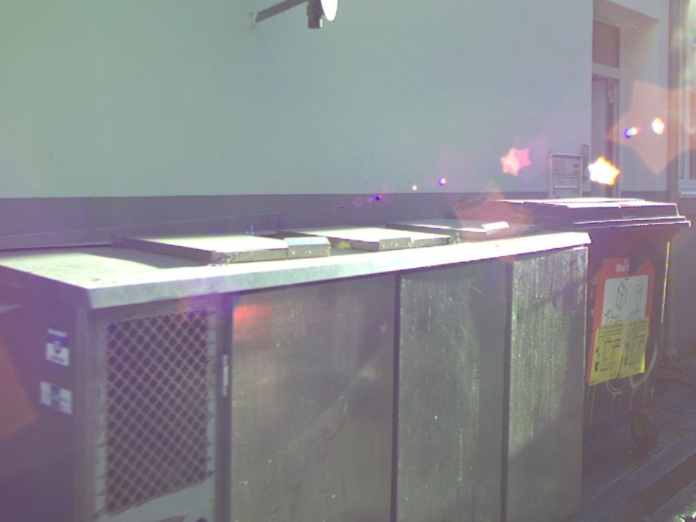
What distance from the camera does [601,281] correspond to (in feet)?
11.5

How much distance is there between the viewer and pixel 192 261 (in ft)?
8.87

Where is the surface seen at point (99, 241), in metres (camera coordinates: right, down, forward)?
(-0.82, -0.06, 2.34)

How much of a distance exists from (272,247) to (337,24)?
1.25m

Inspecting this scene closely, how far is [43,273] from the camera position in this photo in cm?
228

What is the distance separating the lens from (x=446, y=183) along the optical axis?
3974 mm

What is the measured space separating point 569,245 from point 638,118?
11.7 feet

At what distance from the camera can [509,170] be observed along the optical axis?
4.41m

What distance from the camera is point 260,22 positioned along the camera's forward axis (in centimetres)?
297

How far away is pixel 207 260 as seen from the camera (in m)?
2.74

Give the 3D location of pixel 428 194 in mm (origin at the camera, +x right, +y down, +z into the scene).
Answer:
(418, -336, 3823)

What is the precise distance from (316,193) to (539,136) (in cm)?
200

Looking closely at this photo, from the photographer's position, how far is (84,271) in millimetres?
2376

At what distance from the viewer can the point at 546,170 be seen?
15.5 feet

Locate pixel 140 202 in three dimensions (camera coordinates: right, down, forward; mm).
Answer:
(-770, -209, 2616)
